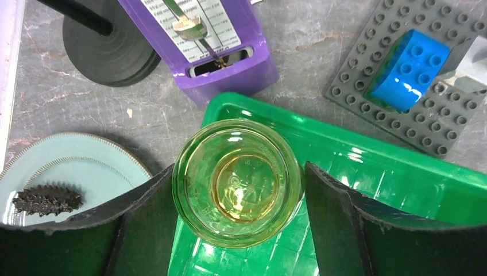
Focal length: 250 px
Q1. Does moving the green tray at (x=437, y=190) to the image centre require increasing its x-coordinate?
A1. no

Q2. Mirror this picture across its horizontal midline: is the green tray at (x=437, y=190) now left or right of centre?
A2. right

